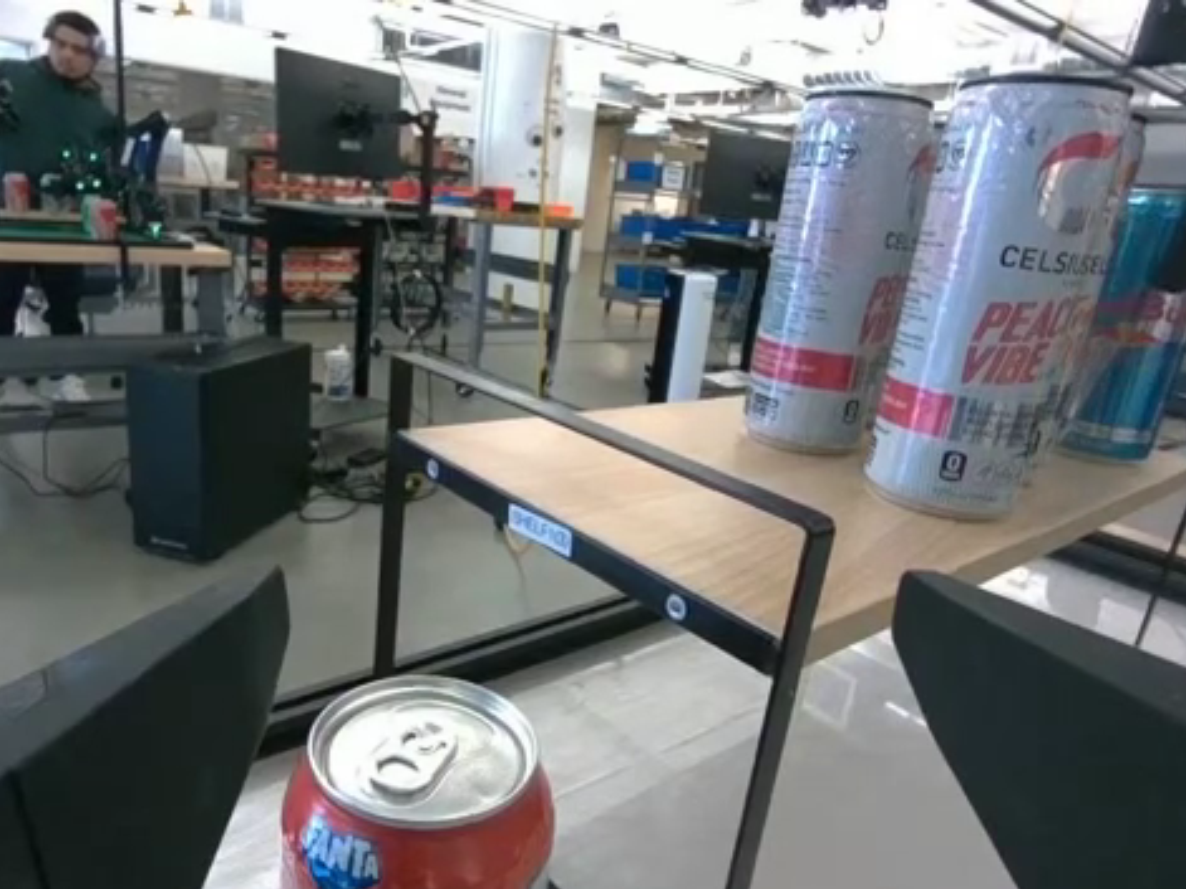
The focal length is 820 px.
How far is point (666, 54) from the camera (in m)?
4.963
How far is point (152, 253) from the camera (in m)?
2.427
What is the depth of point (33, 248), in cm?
225.5
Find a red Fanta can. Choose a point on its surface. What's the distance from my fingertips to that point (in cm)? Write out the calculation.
Where the fingertips would meet: pixel (596, 604), depth ~ 11.0 cm
Red Fanta can: pixel (409, 794), depth ~ 17.7 cm
Forward = object depth - fingertip depth = 17.7 - 11.0 = 6.7 cm
Right of the fingertips ~ -3.4 cm
Down from the fingertips ~ 5.3 cm
Total distance = sqrt(forward**2 + right**2 + down**2) = sqrt(6.7**2 + (-3.4)**2 + 5.3**2) = 9.2 cm
